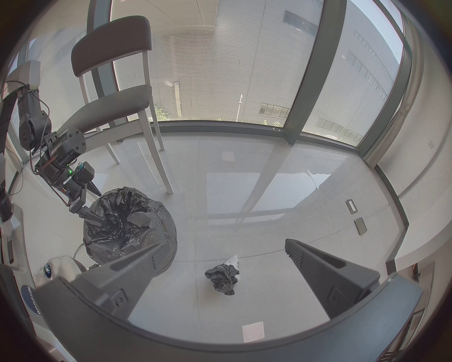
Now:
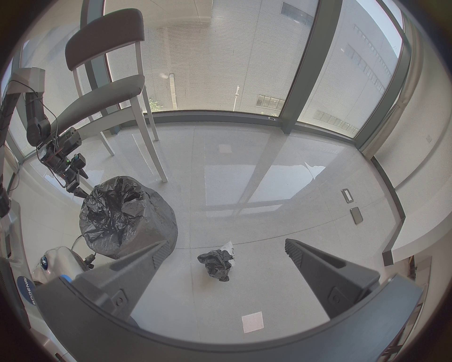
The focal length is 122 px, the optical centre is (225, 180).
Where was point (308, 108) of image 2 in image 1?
[311, 116]
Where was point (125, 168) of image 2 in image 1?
[130, 177]
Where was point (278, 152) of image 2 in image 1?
[282, 162]
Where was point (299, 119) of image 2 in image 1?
[303, 130]
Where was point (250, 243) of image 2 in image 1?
[255, 255]
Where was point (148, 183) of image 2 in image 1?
[153, 193]
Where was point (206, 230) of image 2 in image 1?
[211, 242]
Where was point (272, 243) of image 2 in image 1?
[277, 255]
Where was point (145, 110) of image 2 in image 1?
[151, 119]
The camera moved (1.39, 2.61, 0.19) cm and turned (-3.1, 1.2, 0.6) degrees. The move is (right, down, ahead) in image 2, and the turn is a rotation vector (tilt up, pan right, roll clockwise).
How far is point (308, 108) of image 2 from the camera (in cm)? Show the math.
Same point in image 1: (311, 116)
Lens distortion: too large to triangulate
Depth by eye ≈ 93.2 cm
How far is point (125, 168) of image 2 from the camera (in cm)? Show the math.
Same point in image 1: (130, 177)
Lens distortion: too large to triangulate
Depth by eye ≈ 59.9 cm
